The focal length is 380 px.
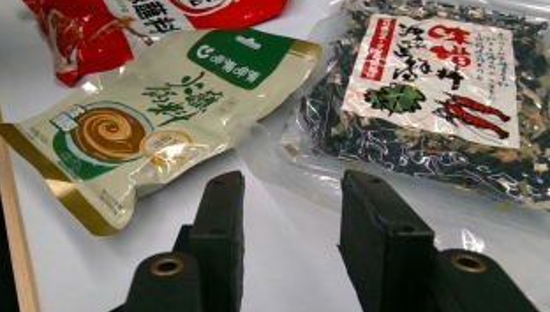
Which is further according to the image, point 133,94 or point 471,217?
point 133,94

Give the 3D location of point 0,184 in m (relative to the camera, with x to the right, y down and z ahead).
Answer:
(-0.173, 0.018, 0.233)

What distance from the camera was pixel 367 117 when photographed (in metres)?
0.227

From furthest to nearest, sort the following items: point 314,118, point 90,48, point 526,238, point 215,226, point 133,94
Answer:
point 90,48, point 133,94, point 314,118, point 526,238, point 215,226

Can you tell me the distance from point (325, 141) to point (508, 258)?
0.352 feet

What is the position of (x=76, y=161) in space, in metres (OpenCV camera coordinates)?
(-0.115, 0.003, 0.218)

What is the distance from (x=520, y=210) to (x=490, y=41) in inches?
5.57

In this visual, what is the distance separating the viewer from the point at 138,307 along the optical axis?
0.057 meters

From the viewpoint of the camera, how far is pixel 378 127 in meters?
0.223

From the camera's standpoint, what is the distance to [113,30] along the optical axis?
0.301 metres

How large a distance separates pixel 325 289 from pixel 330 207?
1.80 inches

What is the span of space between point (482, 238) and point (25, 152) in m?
0.256

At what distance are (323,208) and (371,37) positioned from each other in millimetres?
138

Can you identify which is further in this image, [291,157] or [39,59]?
[39,59]

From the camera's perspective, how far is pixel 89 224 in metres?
0.190

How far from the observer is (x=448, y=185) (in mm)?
201

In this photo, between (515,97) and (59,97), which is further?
(59,97)

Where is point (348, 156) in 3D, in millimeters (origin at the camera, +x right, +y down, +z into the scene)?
(40, 0, 215)

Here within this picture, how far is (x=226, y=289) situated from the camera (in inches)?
2.87

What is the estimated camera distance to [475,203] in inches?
7.60

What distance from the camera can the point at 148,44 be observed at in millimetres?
306

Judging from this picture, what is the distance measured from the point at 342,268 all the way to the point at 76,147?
6.59 inches

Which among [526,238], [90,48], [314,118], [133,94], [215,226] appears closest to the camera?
[215,226]
